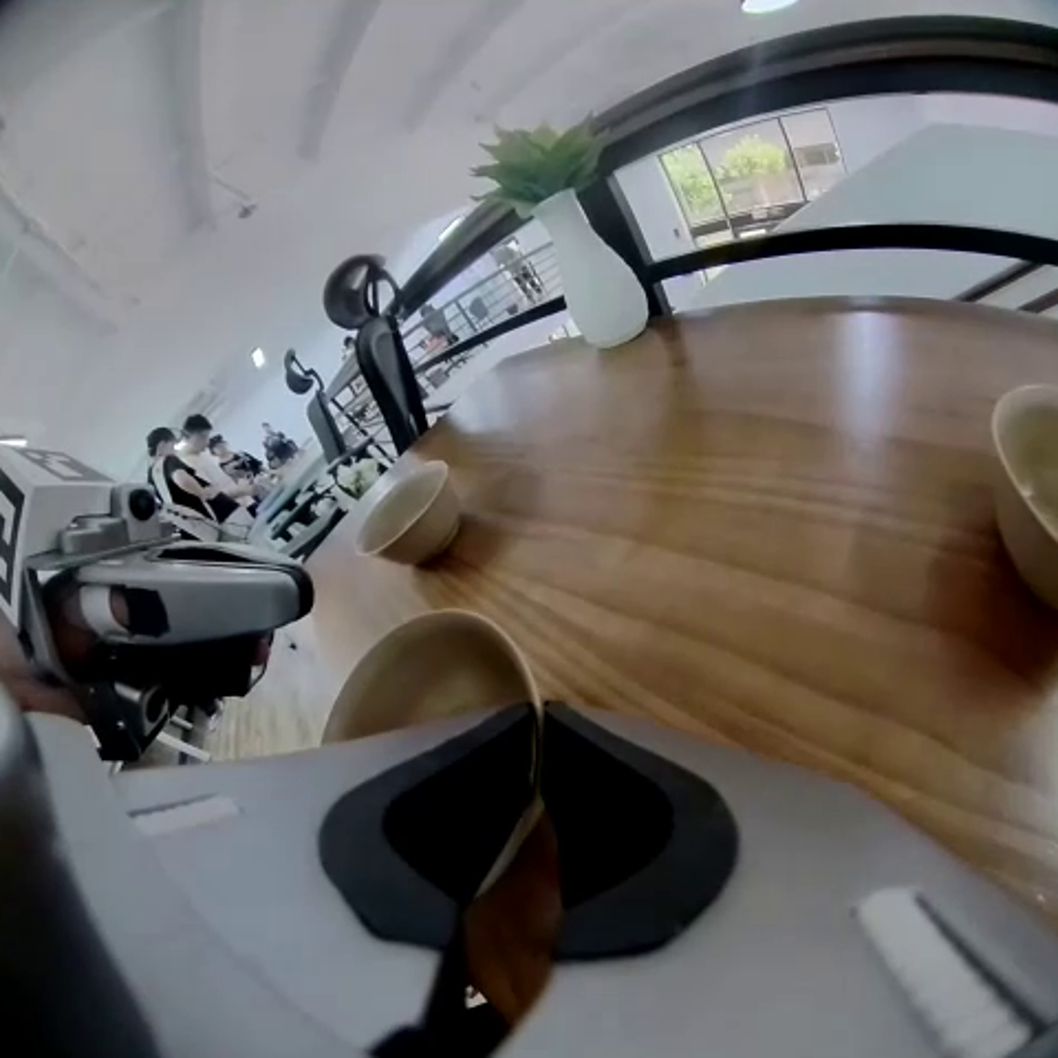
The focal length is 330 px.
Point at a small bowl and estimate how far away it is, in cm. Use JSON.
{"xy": [413, 503], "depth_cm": 34.8}
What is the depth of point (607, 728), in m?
0.08
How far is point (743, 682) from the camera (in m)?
0.12
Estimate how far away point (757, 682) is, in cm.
11.9
